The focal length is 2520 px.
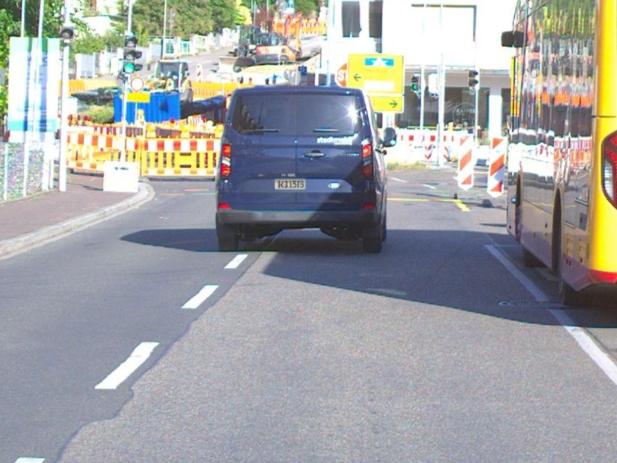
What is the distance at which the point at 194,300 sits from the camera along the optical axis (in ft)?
70.5

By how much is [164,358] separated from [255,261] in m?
11.2

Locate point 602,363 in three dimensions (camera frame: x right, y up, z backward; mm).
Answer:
(1936, -863, -16539)

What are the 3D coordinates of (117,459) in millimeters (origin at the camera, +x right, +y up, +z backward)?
(-883, -1049, -11715)

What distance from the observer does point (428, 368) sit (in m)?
16.3

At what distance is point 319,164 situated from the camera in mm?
28966

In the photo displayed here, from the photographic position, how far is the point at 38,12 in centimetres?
6309

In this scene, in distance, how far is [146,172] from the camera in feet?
173

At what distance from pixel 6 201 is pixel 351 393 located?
2671 centimetres

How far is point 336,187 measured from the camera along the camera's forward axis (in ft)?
94.8

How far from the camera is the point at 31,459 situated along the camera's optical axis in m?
11.8

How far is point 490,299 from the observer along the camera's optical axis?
72.7ft

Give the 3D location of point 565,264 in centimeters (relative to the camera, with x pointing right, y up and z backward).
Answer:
(234, -30, -2289)

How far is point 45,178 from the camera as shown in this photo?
1804 inches

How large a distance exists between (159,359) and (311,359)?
3.29 ft
